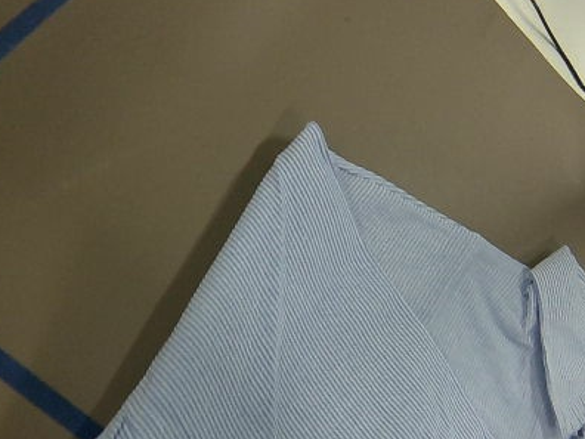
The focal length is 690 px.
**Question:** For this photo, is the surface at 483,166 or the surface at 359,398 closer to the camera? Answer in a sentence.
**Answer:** The nearer one is the surface at 359,398.

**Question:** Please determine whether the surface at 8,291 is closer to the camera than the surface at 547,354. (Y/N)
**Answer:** Y

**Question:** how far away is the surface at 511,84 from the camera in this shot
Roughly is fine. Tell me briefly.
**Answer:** Estimated at 0.50 meters.

